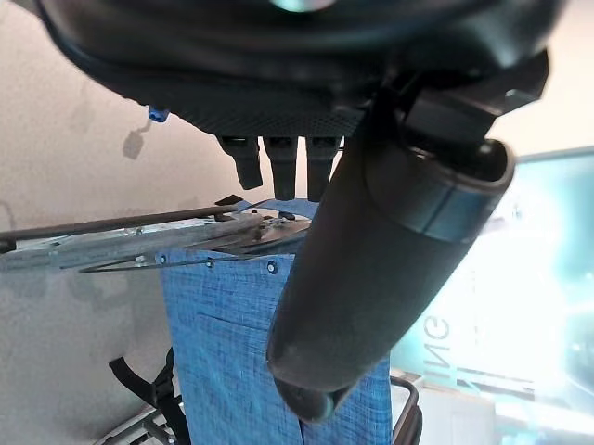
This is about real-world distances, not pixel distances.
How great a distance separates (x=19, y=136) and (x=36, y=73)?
0.503ft

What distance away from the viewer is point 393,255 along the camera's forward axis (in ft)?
0.185

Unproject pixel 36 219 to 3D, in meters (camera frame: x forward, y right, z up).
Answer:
(0.615, -0.603, 0.026)

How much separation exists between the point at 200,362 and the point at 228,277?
0.511 ft

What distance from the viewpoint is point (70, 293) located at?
655 mm

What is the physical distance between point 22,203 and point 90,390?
46.2 centimetres

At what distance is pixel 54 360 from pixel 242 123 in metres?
0.845

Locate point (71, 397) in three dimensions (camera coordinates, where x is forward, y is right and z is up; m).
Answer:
(0.646, -0.555, -0.386)

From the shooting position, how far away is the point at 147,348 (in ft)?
2.624

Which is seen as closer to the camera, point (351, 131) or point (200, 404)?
point (351, 131)

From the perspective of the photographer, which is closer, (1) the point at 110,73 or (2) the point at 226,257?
(1) the point at 110,73

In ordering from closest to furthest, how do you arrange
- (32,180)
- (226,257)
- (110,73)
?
(110,73) → (226,257) → (32,180)

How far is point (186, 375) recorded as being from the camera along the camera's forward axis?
45.7 cm

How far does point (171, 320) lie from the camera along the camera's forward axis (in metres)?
0.465

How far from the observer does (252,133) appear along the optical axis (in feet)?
0.257

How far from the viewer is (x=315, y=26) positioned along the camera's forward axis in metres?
0.042

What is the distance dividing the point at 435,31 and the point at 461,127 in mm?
16

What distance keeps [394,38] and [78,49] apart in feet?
0.160

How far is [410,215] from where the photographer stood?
0.053 m

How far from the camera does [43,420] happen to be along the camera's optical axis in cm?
59.5

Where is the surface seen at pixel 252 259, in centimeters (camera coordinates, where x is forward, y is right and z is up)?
(36.0, -7.4, -3.5)

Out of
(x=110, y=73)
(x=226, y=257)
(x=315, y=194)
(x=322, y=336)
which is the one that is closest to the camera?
(x=110, y=73)

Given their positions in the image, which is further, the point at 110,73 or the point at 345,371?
the point at 345,371
